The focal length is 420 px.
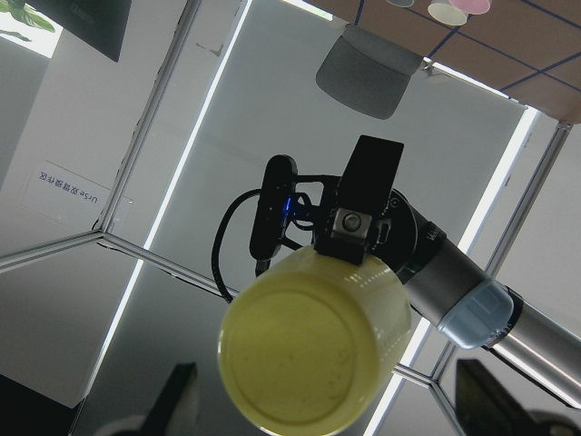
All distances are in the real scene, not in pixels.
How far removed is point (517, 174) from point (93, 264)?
251.5 cm

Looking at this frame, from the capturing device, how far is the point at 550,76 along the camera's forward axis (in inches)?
41.11

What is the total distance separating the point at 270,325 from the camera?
5.79 inches

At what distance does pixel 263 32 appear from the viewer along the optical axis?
94.10 inches

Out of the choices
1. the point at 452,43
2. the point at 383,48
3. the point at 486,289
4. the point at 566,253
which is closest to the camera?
the point at 486,289

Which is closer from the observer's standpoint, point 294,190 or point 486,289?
point 294,190

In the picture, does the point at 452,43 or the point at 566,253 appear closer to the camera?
the point at 452,43

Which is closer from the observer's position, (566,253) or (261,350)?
(261,350)

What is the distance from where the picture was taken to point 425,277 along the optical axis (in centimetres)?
42.1

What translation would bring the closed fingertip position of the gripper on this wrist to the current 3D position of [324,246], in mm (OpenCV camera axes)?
(2, -45, 23)

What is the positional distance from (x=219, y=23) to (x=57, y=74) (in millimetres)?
980

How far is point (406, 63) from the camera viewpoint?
1.98 meters

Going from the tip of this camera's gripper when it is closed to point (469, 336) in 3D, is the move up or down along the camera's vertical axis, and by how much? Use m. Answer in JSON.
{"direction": "down", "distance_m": 0.059}

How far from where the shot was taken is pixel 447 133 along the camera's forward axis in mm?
2374

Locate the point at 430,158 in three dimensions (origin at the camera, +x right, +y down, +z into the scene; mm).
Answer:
(784, -338, 2394)

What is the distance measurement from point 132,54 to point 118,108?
0.32 meters

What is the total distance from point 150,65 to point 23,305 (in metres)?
1.65

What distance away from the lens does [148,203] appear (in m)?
2.52

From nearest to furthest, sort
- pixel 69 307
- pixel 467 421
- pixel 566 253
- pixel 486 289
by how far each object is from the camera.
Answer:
pixel 467 421 → pixel 486 289 → pixel 566 253 → pixel 69 307

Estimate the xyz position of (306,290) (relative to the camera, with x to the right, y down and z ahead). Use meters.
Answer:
(0.005, 0.025, 0.145)

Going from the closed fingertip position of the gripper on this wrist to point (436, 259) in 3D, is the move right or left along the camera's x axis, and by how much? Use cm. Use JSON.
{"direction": "right", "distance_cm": 13.1}

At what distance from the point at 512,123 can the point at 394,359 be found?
254.5 centimetres

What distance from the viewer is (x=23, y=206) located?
252.5 centimetres

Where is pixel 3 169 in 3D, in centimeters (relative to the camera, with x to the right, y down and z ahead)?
(-172.8, -29.1, 251.1)

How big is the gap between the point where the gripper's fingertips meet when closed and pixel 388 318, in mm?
32

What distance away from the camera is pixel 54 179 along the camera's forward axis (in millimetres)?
2495

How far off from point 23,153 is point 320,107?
5.803ft
